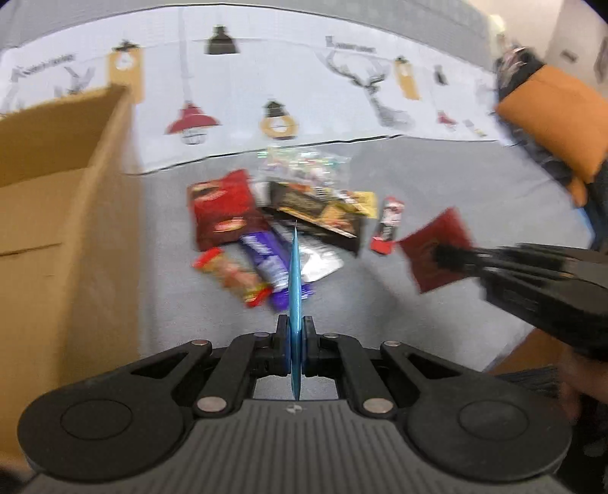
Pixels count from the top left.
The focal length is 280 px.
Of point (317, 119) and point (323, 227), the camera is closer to point (323, 227).
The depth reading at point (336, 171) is 38 cm.
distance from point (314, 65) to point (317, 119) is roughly 13 cm
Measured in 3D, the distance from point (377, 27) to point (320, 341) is 71 cm.
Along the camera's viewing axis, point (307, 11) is 42 cm out.
